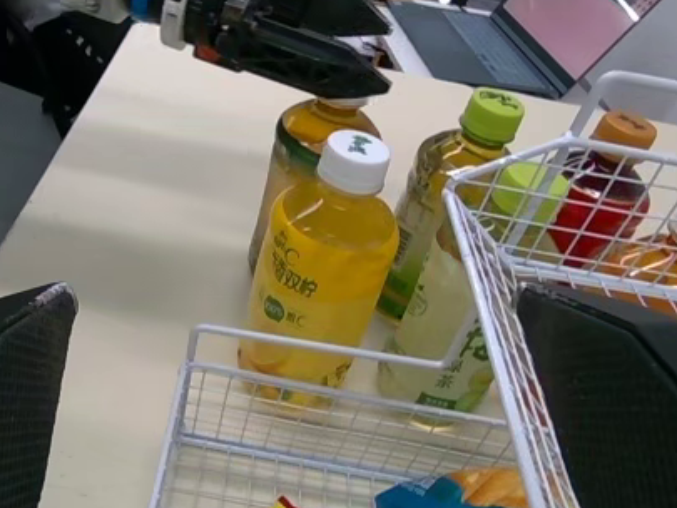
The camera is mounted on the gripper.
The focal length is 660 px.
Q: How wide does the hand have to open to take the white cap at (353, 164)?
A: Somewhere near 29 mm.
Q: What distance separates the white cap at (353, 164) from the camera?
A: I'd say 283 mm.
